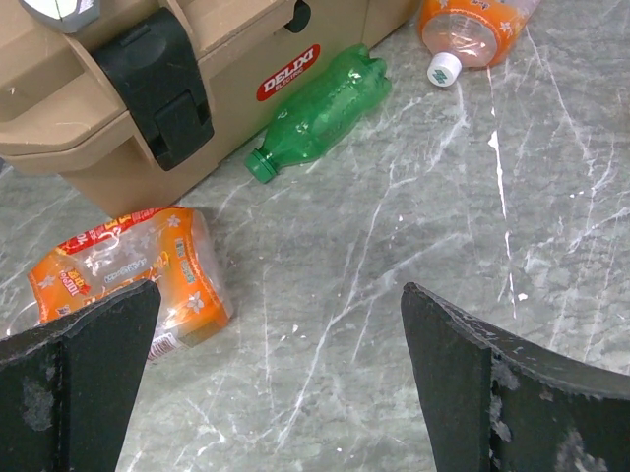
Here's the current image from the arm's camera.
### Which is farther out, pixel column 589, row 74 or pixel column 124, row 193?
Comparing pixel column 589, row 74 with pixel column 124, row 193, the object at greater depth is pixel column 589, row 74.

### Which is farther out, pixel column 13, row 56 or pixel column 301, row 122?
Comparing pixel column 13, row 56 with pixel column 301, row 122, the object at greater depth is pixel column 301, row 122.

### Which is farther out, pixel column 486, row 365 or pixel column 315, row 251?
Comparing pixel column 486, row 365 with pixel column 315, row 251, the object at greater depth is pixel column 315, row 251.

### What's the distance from my viewpoint to pixel column 383, row 281, in mm? No need to be exact.
Along the camera's viewing axis, pixel column 383, row 281 is 387 mm out.

### Any idea how far pixel column 486, row 365 is from pixel column 13, row 56, in mm? No need to be exact.
distance from pixel column 486, row 365 to pixel column 13, row 56 is roughly 245 mm

